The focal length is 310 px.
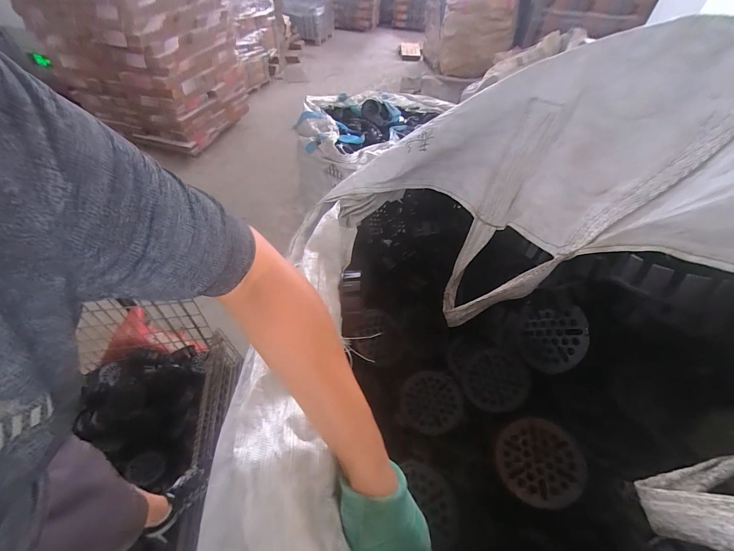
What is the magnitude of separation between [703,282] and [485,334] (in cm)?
41.0

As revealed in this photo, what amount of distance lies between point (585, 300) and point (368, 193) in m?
0.543

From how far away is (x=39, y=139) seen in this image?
0.156m

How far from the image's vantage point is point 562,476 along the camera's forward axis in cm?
48.7

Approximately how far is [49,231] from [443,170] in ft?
2.485

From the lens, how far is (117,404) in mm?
1254

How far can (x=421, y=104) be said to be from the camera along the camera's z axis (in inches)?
83.46

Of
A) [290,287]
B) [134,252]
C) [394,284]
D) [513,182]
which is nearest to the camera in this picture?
[134,252]

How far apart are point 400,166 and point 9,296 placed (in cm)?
73.4

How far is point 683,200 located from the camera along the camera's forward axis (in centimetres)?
39.7

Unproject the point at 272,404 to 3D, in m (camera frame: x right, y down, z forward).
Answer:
(-0.123, 0.169, 0.404)

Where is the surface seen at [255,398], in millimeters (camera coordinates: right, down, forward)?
(-146, 161, 405)

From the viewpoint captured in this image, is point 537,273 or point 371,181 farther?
point 371,181

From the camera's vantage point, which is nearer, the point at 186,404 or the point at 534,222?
the point at 534,222

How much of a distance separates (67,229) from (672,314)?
581 mm

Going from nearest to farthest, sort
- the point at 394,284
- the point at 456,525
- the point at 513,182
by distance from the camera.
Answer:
the point at 456,525, the point at 513,182, the point at 394,284

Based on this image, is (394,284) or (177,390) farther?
(177,390)

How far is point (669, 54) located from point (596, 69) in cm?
10.0

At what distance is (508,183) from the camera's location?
2.376 ft

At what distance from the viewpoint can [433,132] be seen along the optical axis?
73.3cm

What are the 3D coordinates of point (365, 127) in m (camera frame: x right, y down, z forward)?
(-0.008, -0.909, 1.891)

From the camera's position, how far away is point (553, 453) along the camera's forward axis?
0.514 meters

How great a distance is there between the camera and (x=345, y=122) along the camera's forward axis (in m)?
1.932
